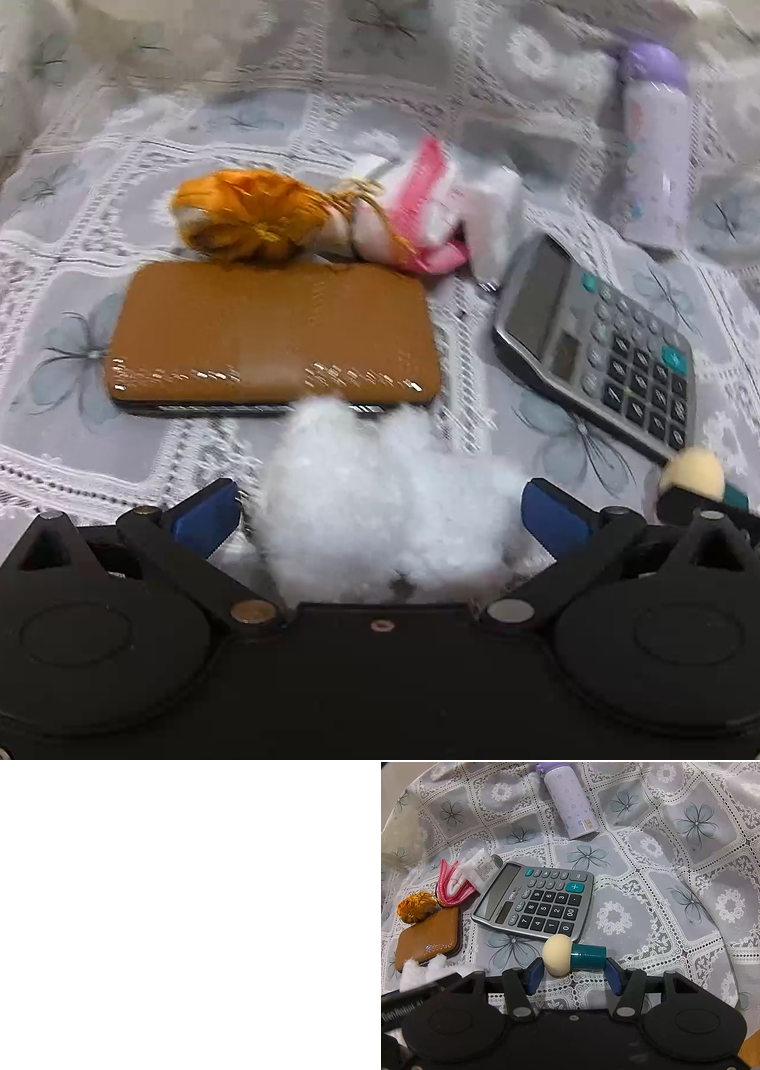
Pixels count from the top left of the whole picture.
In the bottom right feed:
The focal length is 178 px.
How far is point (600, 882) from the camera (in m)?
0.24
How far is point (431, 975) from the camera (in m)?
0.13
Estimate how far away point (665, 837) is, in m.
0.26
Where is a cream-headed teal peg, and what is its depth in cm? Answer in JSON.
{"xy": [574, 955], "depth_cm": 13.5}
